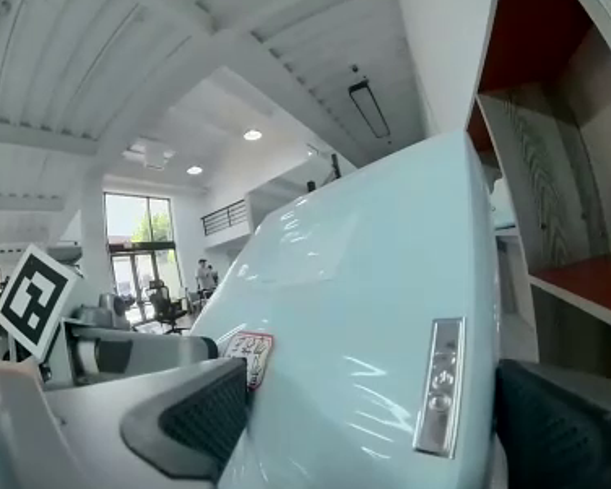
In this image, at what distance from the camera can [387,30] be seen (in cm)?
161.3

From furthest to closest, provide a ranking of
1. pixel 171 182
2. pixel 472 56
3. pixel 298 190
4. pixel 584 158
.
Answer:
pixel 171 182
pixel 298 190
pixel 472 56
pixel 584 158

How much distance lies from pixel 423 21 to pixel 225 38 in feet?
4.424

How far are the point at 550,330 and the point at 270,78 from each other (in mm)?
2489

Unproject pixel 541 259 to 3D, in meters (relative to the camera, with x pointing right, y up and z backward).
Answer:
(0.296, -0.019, -0.221)

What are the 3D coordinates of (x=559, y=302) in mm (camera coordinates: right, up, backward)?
(324, -79, -207)

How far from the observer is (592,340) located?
17.8 centimetres

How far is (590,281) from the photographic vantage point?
130 millimetres

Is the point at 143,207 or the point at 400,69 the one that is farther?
the point at 143,207

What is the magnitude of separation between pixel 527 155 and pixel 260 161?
23.277 ft

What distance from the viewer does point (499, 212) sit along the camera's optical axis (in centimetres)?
33.7

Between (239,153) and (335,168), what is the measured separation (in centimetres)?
279.0

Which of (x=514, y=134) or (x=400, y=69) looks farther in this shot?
(x=400, y=69)

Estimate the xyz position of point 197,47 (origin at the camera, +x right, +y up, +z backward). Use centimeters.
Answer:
(-86.3, 140.1, -153.1)

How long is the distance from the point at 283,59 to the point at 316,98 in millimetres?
679

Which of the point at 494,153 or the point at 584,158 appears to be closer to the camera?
the point at 584,158

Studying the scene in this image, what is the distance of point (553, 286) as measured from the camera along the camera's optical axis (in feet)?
0.546

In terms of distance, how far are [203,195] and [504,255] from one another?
8720 mm

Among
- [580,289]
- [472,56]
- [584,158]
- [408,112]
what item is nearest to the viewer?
[580,289]

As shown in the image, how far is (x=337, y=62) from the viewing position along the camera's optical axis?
2014 millimetres

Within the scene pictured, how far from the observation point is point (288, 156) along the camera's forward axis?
6.433m

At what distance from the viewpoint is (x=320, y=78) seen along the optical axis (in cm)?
222.8

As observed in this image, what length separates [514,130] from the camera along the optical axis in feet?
0.761
